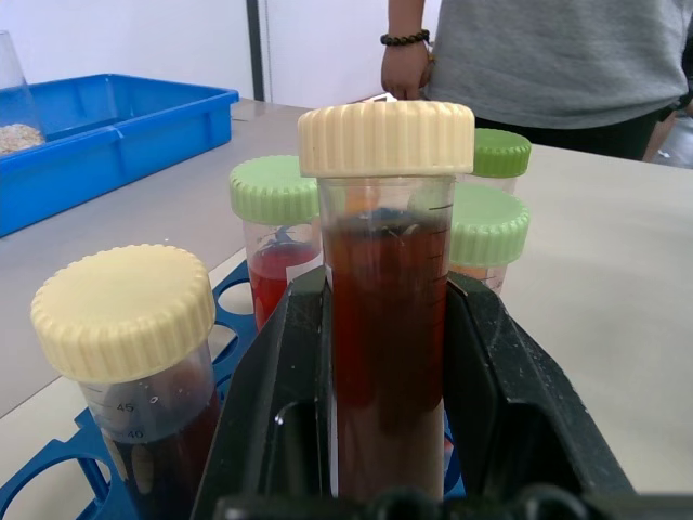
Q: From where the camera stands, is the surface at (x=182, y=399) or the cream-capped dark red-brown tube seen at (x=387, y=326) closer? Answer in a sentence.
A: In this photo, of the surface at (x=182, y=399) and the cream-capped dark red-brown tube seen at (x=387, y=326), the one closer to the camera is the cream-capped dark red-brown tube seen at (x=387, y=326).
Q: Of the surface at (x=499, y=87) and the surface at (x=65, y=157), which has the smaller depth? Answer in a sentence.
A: Of the surface at (x=65, y=157) and the surface at (x=499, y=87), the one nearer the lens is the surface at (x=65, y=157).
